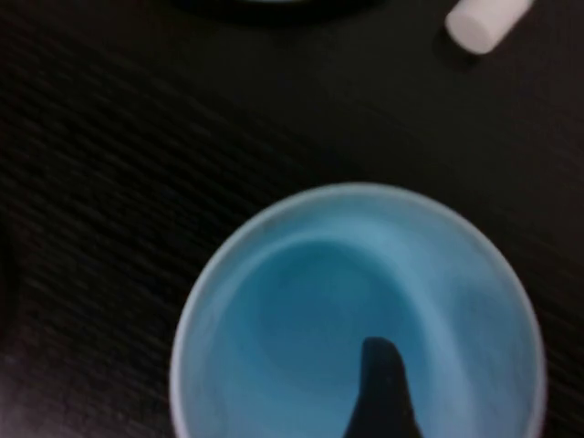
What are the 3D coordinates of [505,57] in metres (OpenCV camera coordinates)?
(0.085, -0.065, 0.214)

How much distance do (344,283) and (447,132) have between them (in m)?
0.07

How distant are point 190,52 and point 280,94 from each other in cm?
3.7

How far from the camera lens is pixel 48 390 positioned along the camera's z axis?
195 millimetres

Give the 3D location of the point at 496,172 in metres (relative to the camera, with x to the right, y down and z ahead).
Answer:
(0.080, -0.020, 0.210)

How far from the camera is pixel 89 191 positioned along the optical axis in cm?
20.0

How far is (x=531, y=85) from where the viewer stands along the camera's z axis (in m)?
0.21

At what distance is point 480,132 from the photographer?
0.21 m

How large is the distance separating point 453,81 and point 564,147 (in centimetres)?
4.9

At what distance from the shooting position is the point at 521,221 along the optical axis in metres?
0.21

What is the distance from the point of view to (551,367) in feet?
0.67

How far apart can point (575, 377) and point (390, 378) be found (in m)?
0.15

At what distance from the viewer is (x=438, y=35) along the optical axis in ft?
0.70

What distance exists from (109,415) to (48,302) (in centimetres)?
4.5

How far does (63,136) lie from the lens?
0.20m

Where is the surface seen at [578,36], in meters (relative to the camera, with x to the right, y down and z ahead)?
(0.114, -0.074, 0.216)

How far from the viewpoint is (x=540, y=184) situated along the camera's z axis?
211 millimetres

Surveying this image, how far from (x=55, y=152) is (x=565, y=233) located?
191 millimetres
